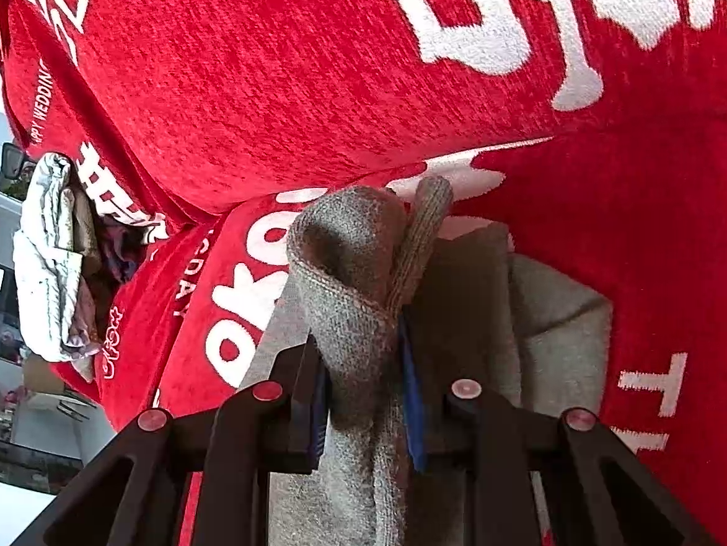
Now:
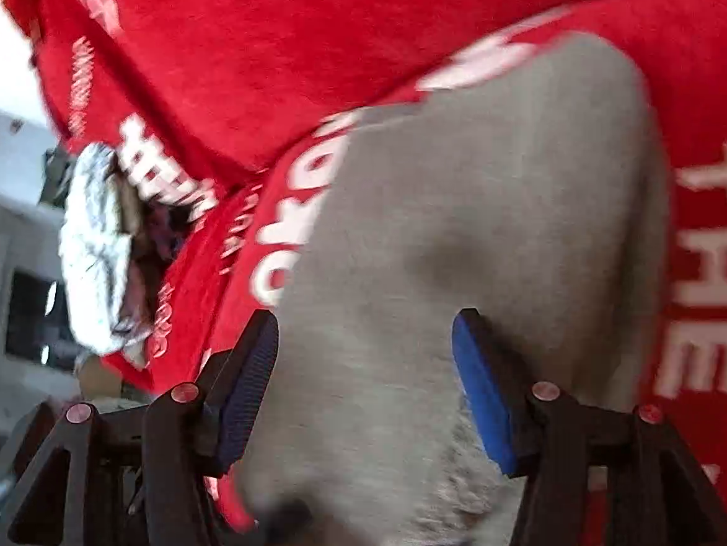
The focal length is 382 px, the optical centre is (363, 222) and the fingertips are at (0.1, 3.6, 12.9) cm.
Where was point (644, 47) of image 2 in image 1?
[620, 193]
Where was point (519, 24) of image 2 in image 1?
[496, 148]
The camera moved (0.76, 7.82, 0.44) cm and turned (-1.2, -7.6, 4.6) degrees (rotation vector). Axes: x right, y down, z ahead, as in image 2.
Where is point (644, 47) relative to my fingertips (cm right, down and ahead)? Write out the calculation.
Same point in image 1: (620, 193)
Lens distortion: too large to triangulate
Depth ~ 14.8 cm
Right of the camera ~ 15.2 cm
Down from the camera ~ -9.4 cm
From the fingertips = (right, down, depth) - fingertips = (15.2, -9.4, 14.8) - (0.1, 3.6, 12.9) = (15.1, -13.0, 1.9) cm
Between the fingers? no
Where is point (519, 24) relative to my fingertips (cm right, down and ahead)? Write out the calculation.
Same point in image 1: (496, 148)
Lens distortion: too large to triangulate
Depth ~ 22.9 cm
Right of the camera ~ 11.1 cm
Down from the camera ~ -14.1 cm
From the fingertips = (right, down, depth) - fingertips = (11.1, -14.1, 22.9) - (0.1, 3.6, 12.9) = (11.0, -17.7, 10.0) cm
Between the fingers? no
